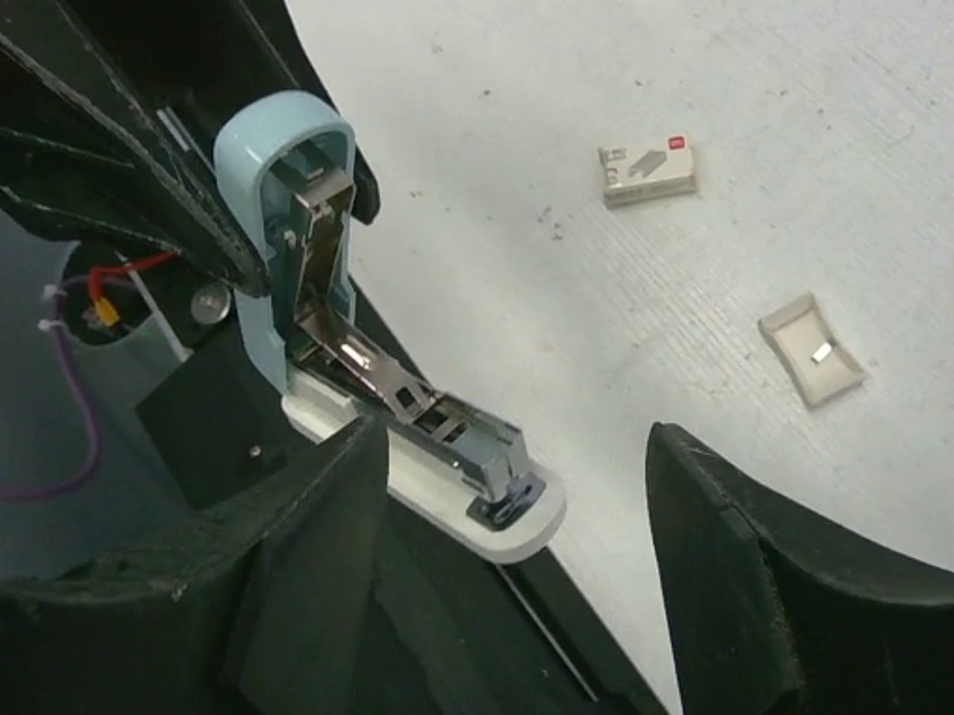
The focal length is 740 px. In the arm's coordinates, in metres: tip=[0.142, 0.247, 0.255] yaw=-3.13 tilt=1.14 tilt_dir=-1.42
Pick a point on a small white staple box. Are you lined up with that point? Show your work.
Small white staple box: at (651, 171)
Spot straight below the gripper: (656, 495)
Error right in the image ≈ 0.006 m
Error up in the image ≈ 0.177 m
Image right, in the arm's axes = (cos(yaw), sin(yaw)) = (cos(-3.13), sin(-3.13)) = (-1.000, -0.012)
Image up, in the arm's axes = (-sin(yaw), cos(yaw)) = (0.012, -1.000)
Move = error right × image right + error up × image up = 0.006 × (-1.000, -0.012) + 0.177 × (0.012, -1.000) = (-0.004, -0.177) m
Target = tip + move = (0.142, 0.247) + (-0.004, -0.177) = (0.138, 0.070) m
Length of the move = √((-0.004)² + (-0.177)²) = 0.177 m
Lined up (within 0.02 m)? 0.177 ≥ 0.02, so no
